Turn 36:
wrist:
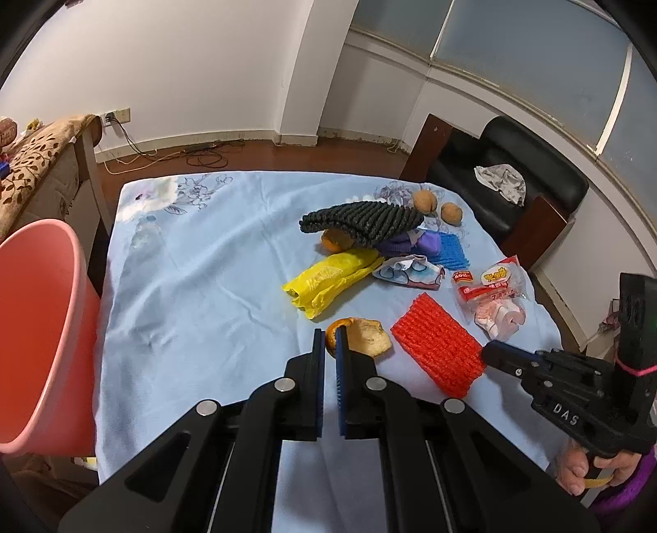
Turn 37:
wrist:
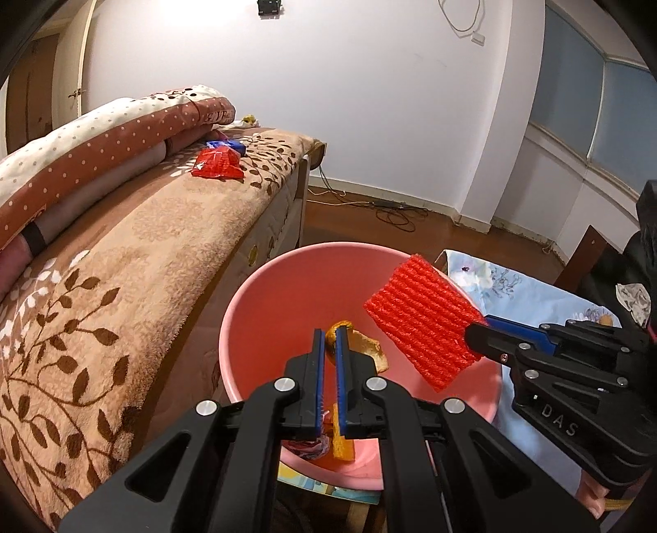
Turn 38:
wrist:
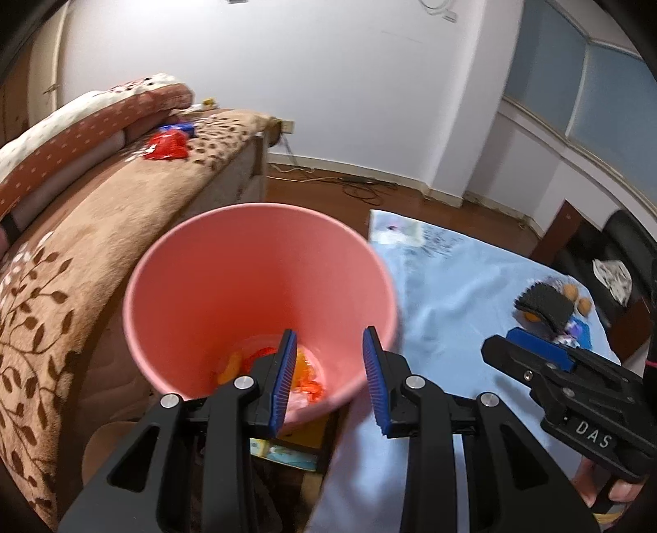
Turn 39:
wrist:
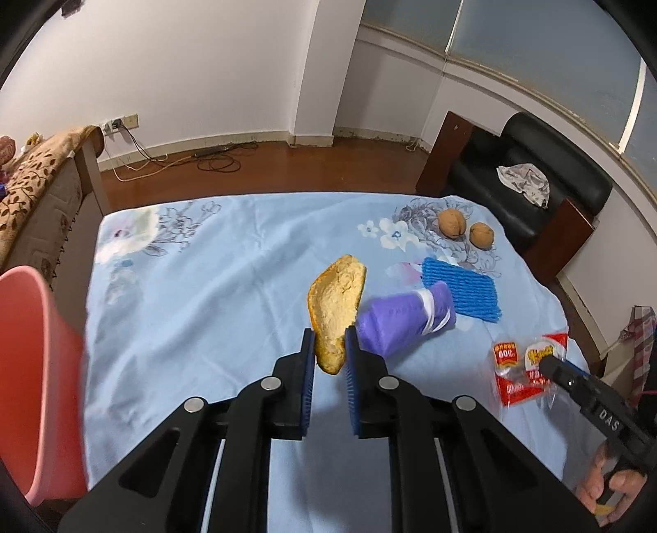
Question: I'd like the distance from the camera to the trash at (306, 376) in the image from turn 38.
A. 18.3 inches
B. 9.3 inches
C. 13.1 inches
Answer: C

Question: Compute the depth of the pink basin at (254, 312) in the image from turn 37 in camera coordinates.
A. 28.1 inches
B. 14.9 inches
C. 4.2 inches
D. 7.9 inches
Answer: D

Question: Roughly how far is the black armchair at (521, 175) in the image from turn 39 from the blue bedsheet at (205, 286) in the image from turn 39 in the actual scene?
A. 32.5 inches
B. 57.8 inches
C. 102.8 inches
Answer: B

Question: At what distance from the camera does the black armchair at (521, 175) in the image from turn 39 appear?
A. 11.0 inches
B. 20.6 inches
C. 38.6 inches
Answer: C

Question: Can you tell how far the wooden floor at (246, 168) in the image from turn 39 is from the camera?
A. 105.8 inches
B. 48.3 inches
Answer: B

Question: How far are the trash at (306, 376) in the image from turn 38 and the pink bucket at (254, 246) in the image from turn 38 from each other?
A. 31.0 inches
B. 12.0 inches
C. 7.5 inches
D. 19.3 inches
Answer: C

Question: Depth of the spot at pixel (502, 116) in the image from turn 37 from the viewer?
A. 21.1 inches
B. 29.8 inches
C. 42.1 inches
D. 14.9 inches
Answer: C

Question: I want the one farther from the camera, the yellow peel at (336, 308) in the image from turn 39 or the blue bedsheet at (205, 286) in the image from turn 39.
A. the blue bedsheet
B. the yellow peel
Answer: A

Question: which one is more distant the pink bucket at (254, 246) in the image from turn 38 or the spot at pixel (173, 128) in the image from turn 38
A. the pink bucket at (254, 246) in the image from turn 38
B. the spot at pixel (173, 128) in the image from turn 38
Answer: B

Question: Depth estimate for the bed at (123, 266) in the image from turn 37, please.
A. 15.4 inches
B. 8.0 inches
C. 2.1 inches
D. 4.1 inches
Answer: B

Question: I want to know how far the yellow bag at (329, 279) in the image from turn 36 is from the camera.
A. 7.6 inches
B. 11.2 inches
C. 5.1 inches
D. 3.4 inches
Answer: A

